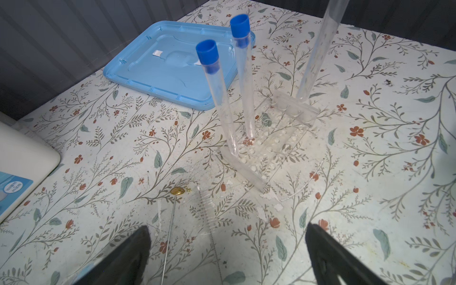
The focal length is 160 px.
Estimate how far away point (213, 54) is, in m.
0.117
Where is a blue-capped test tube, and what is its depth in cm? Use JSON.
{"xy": [239, 23], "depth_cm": 12.5}
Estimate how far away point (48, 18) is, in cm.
36.2
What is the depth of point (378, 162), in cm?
21.6
